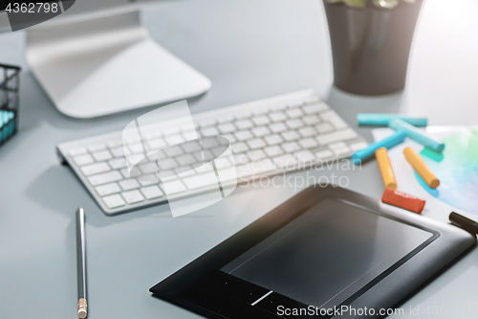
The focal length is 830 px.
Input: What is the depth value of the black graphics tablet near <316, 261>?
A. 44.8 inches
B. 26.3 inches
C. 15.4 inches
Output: B
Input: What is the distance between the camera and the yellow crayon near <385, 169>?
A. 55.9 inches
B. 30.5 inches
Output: B
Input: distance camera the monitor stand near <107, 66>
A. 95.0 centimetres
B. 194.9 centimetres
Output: A
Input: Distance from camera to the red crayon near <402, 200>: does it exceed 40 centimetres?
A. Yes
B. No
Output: A
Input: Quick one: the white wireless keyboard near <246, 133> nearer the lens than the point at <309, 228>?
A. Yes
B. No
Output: B
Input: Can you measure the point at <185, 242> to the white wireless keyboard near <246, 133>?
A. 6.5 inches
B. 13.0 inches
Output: A
